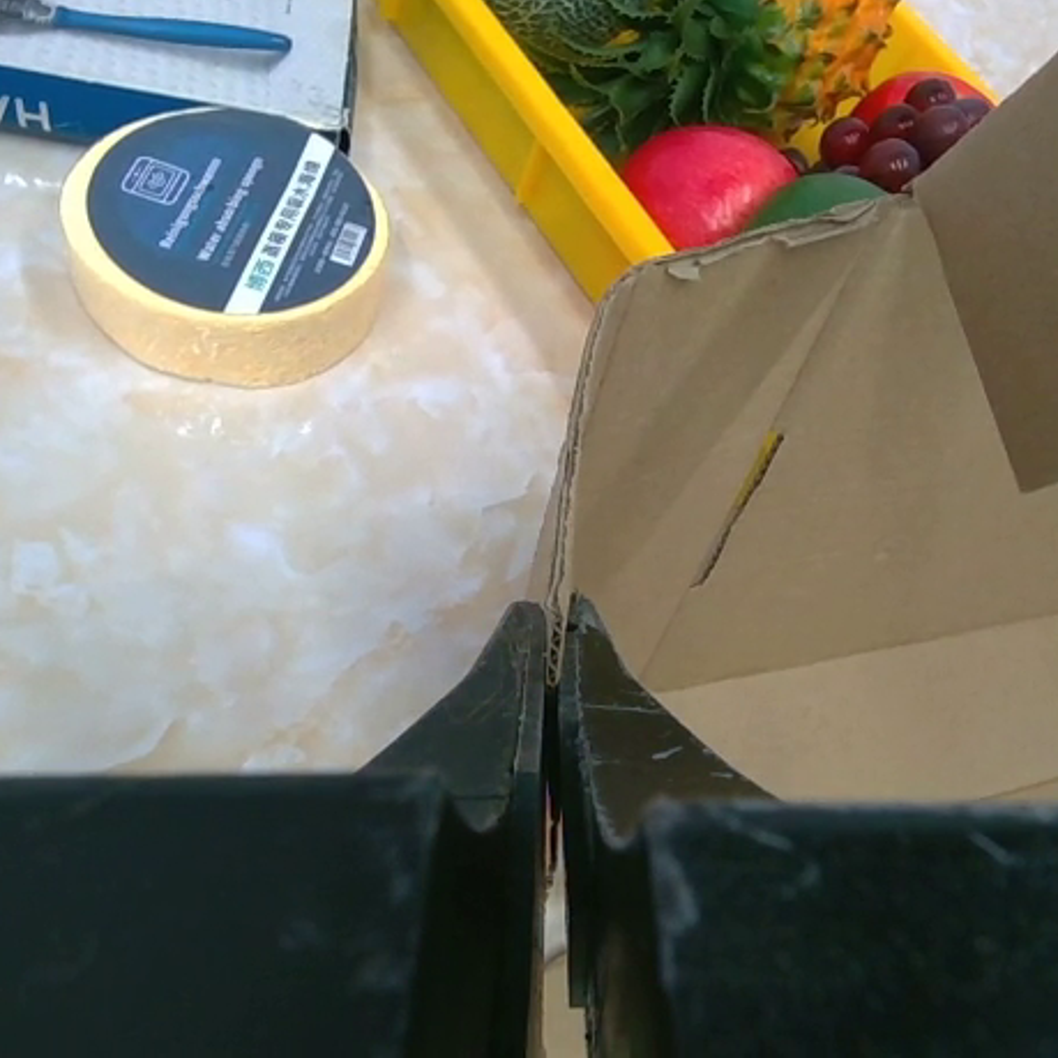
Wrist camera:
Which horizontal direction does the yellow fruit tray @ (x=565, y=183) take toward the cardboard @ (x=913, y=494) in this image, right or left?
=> right
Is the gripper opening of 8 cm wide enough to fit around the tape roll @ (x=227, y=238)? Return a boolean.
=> false
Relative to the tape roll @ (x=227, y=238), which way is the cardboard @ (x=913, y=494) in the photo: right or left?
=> right
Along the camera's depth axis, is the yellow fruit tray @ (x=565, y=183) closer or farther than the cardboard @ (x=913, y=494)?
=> farther
